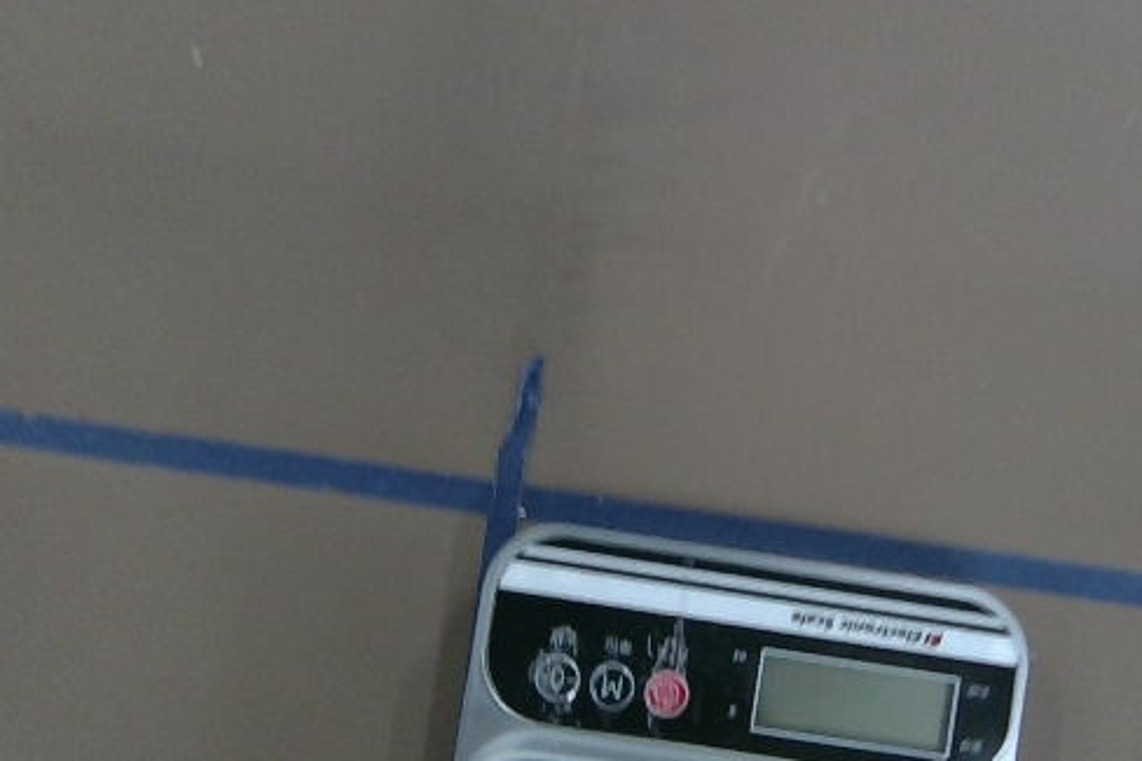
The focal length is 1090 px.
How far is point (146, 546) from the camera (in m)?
0.300
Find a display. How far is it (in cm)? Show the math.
Location: (867, 705)
Edges: (758, 690), (950, 717)
Span in pixels = sqrt((950 - 758)**2 + (717 - 690)**2) = 194 px
Real span ~ 5.3 cm
Depth = focal length * real span / span in pixels = 1090 * 5.3 / 194 = 29.8 cm
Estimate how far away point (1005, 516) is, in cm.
31.3
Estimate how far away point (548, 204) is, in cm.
30.9
